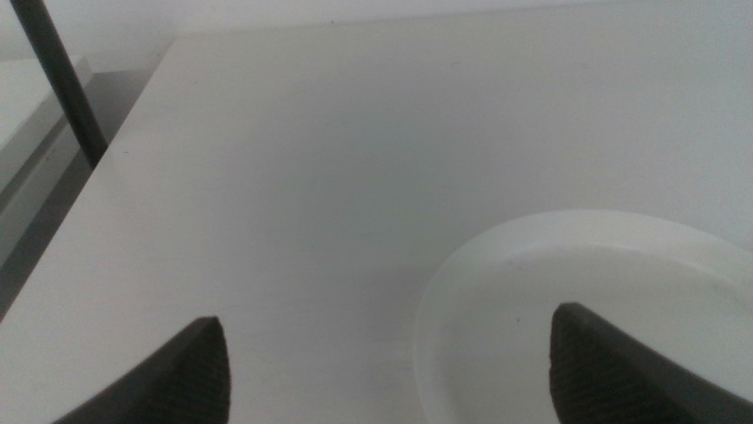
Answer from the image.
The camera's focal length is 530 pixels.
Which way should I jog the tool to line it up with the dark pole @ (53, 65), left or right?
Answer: Left
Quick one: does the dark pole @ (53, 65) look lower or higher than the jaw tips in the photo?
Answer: Higher
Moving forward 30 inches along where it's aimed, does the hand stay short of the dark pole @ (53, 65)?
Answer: No
